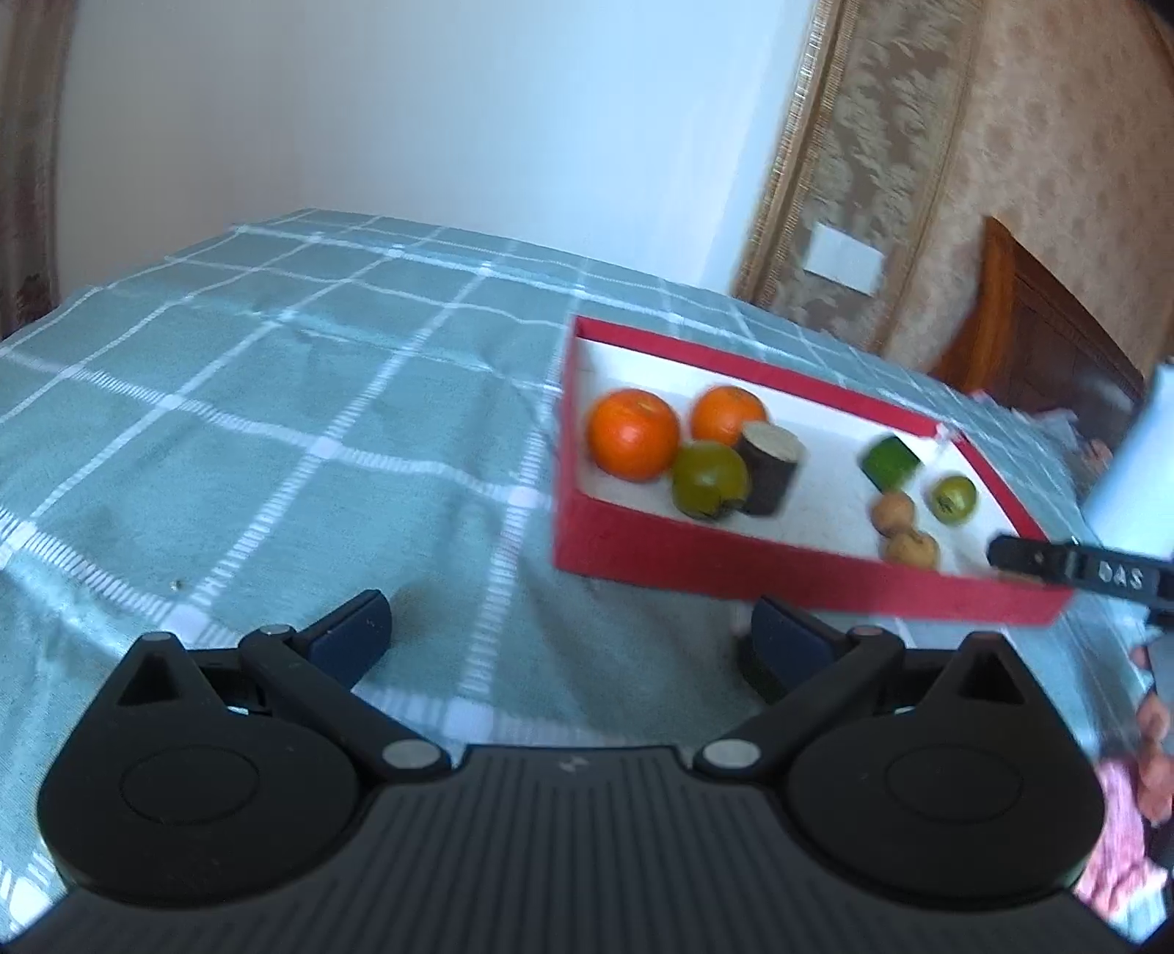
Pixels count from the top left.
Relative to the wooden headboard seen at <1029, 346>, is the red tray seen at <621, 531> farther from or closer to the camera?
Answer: closer
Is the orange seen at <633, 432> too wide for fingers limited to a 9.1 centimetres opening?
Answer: nope
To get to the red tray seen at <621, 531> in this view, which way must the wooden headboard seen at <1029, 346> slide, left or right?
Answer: left
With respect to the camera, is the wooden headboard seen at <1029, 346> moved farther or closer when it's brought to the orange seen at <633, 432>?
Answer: closer
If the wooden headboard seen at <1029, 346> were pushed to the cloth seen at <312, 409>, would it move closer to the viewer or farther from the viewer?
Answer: closer
